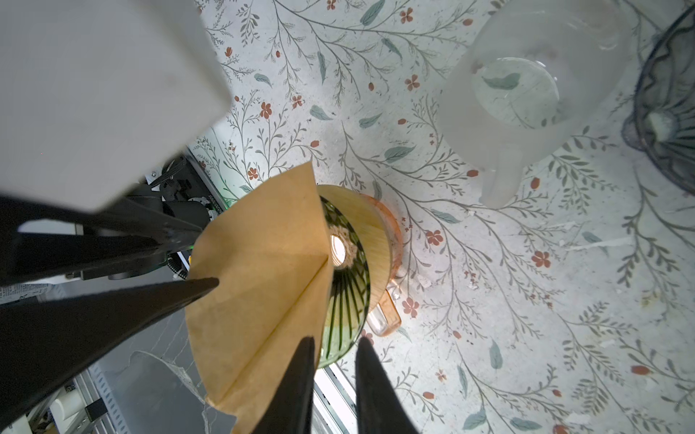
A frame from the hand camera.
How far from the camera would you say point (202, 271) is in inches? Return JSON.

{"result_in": 4.7}

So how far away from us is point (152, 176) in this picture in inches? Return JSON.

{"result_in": 15.5}

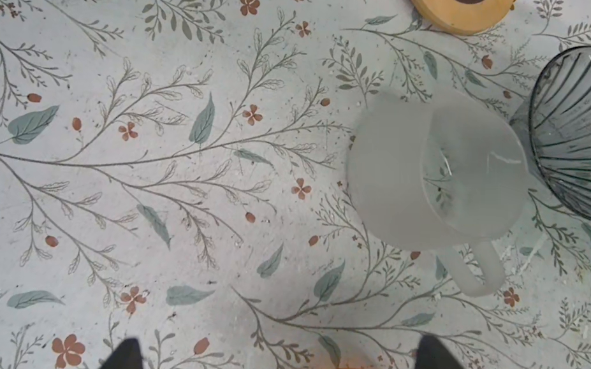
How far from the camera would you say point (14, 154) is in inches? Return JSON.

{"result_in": 10.6}

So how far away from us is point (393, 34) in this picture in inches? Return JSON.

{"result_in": 13.5}

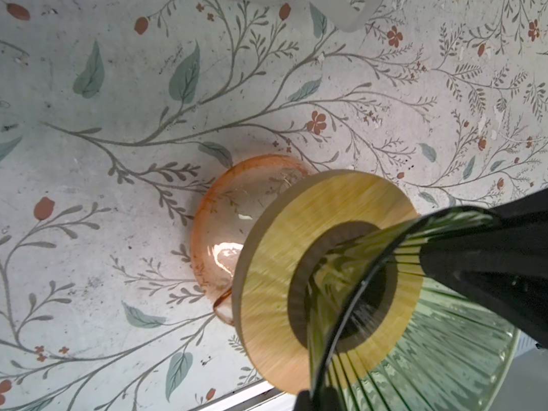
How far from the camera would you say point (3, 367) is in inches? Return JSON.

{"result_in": 7.8}

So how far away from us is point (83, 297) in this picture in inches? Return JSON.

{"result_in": 8.1}

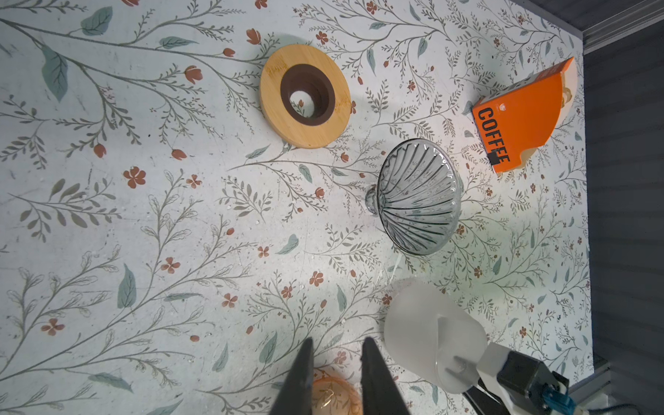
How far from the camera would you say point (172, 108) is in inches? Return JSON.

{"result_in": 9.4}

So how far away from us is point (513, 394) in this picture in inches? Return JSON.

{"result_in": 7.7}

